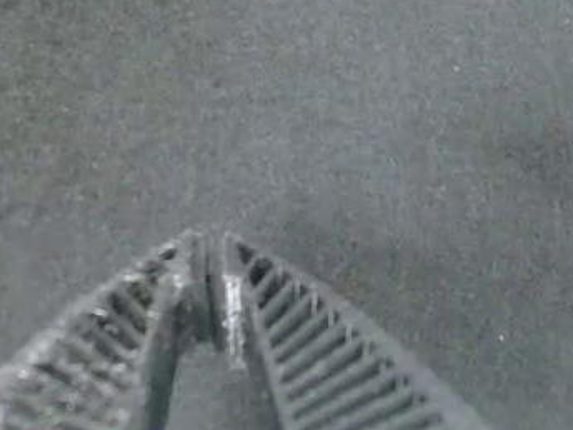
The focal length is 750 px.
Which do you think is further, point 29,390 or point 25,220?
point 25,220

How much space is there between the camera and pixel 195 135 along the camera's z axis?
177 millimetres

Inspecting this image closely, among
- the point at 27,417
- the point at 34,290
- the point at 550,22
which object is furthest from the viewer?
the point at 550,22

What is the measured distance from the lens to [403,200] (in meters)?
0.186

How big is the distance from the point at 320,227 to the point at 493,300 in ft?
0.153

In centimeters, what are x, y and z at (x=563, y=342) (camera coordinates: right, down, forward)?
(6.8, 3.1, 18.8)

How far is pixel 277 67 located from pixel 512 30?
0.069m

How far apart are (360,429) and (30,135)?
110 mm

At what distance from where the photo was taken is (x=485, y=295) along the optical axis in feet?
0.608

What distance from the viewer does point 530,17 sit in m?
0.208

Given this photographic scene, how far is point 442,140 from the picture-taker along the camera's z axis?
0.193 metres

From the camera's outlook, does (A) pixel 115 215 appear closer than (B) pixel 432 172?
Yes

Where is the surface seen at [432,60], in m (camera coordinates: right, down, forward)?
(0.039, -0.041, 0.197)

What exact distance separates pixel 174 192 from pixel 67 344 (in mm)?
74

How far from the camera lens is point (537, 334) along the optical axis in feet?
0.611

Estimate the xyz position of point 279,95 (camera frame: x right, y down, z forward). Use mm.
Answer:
(-2, -30, 185)

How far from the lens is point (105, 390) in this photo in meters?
0.097

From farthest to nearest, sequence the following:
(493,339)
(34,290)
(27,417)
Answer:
(493,339) → (34,290) → (27,417)

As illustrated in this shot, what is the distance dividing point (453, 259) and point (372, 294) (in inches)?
0.92

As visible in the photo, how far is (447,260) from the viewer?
0.185 metres

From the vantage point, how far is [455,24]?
20.2cm

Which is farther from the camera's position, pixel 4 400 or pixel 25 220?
pixel 25 220
